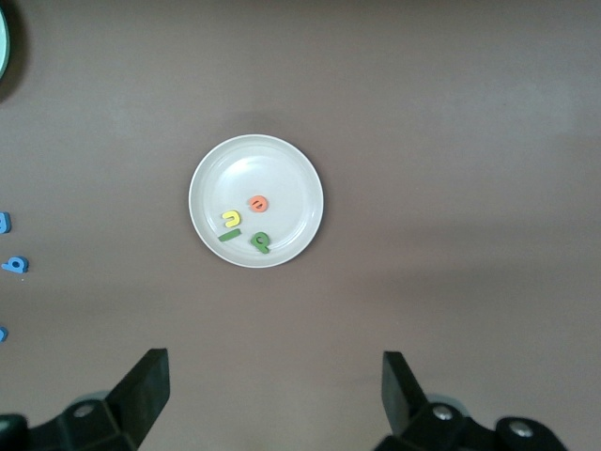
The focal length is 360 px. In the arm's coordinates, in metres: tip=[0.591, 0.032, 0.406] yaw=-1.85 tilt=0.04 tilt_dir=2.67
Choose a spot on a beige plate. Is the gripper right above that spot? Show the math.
Beige plate: pixel (281, 174)
Going straight down, the gripper lands at: (295, 225)
Error right in the image ≈ -0.020 m
Error up in the image ≈ 0.077 m
Image right, in the arm's axes = (cos(yaw), sin(yaw)) = (cos(-1.85), sin(-1.85)) = (-0.276, -0.961)
Image up, in the arm's axes = (-sin(yaw), cos(yaw)) = (0.961, -0.276)
Move = error right × image right + error up × image up = -0.020 × (-0.276, -0.961) + 0.077 × (0.961, -0.276) = (0.080, -0.002) m
New position = tip + move = (0.591, 0.032) + (0.080, -0.002) = (0.671, 0.030) m
Distance to move = √(0.080² + (-0.002)²) = 0.080 m
Lined up (within 0.02 m)? 0.080 ≥ 0.02, so no
